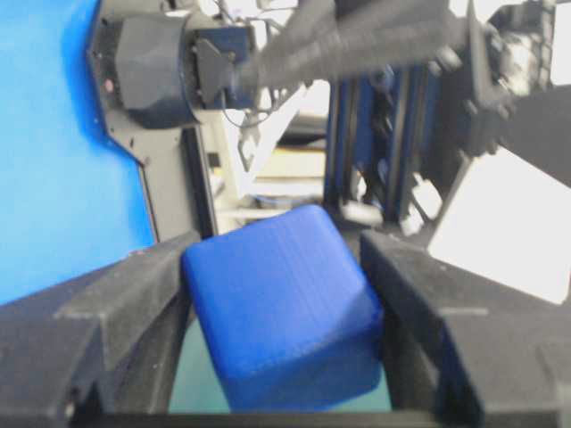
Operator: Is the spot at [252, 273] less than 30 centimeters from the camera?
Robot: yes
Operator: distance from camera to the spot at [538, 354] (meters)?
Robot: roughly 0.079 meters
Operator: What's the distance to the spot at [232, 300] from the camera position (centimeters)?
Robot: roughly 13.1 centimeters
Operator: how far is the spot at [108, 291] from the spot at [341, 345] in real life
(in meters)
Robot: roughly 0.051 meters
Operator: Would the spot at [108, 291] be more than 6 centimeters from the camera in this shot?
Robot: yes
